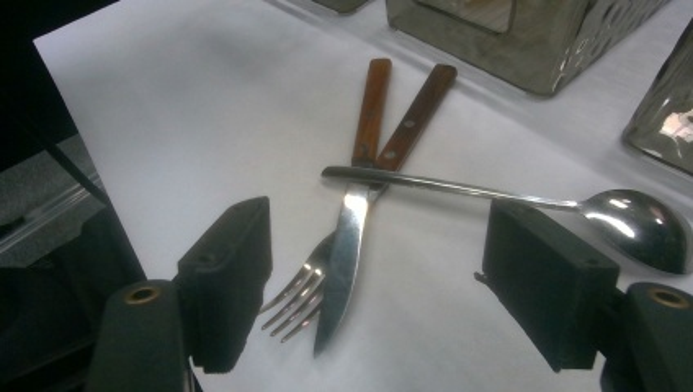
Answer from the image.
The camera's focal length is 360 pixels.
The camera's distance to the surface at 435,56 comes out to 264 mm.
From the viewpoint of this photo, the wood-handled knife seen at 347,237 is 182 mm away.
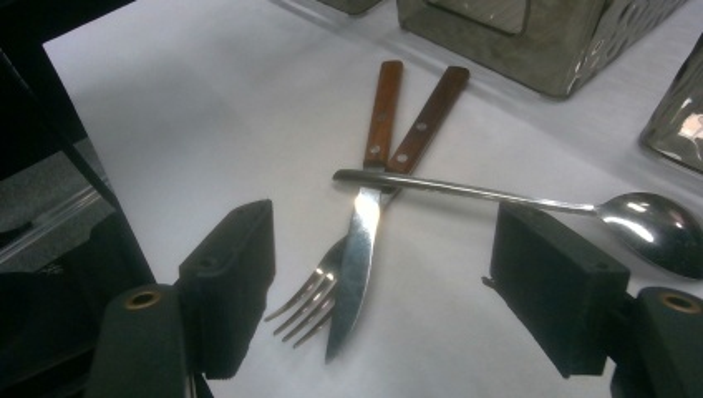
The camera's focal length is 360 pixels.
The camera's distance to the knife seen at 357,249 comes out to 179 mm.
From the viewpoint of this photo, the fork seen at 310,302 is 174 mm away.
